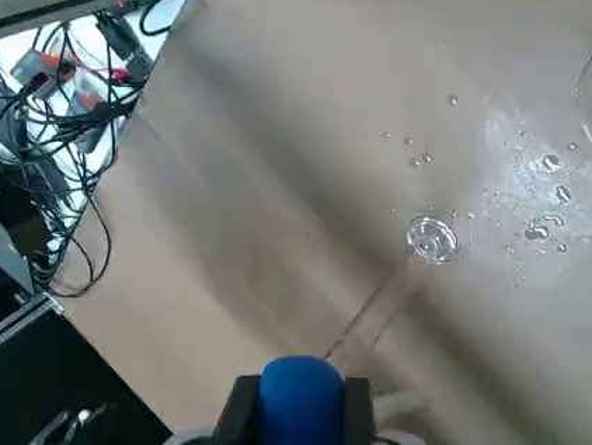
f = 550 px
Question: I want to know how far pixel (160, 299) is from the camera. Answer in inches.
Answer: 42.1 inches

Question: closest to cam between pixel (31, 327) and pixel (298, 142)?
Answer: pixel (298, 142)

Question: quick q: pixel (163, 257) under 70 inches from the cam?
Answer: yep

